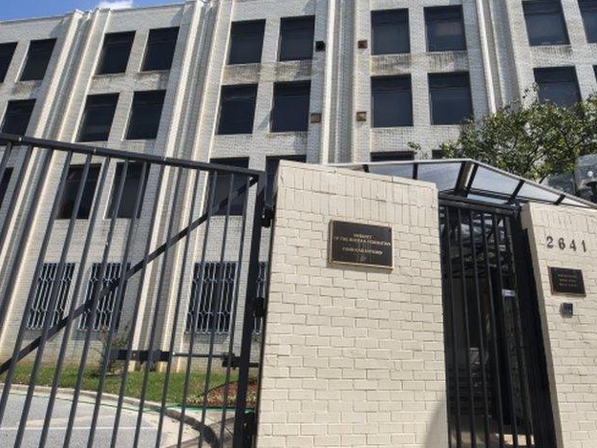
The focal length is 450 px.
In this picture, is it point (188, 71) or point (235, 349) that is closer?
point (235, 349)

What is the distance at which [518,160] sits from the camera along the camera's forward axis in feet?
36.5

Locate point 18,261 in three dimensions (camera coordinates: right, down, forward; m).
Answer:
(-2.13, 0.28, 3.74)

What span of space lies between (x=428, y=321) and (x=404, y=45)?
16511 millimetres

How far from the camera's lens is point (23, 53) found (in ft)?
68.5

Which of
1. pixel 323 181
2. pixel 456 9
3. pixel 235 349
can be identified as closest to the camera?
pixel 323 181

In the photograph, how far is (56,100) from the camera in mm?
19349

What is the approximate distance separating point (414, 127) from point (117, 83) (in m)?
12.2

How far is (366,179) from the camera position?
15.3 feet

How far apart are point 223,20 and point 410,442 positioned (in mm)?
19574

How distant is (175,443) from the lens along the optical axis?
5489mm

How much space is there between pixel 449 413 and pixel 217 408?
4.60 metres

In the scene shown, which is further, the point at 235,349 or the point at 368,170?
the point at 235,349

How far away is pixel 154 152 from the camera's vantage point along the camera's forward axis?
57.5 feet

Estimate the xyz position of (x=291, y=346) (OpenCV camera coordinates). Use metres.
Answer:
(-0.04, 1.06, 3.95)

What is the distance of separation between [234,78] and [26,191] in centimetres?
869

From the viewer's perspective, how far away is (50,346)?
596 inches

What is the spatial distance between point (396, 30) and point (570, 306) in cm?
1657

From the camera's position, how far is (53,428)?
22.1ft

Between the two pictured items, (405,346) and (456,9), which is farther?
(456,9)

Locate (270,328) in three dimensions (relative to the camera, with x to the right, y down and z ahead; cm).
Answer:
(-22, 89, 394)

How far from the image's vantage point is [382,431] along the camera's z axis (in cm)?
394

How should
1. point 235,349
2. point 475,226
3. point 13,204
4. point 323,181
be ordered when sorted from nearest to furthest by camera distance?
point 13,204 → point 323,181 → point 475,226 → point 235,349
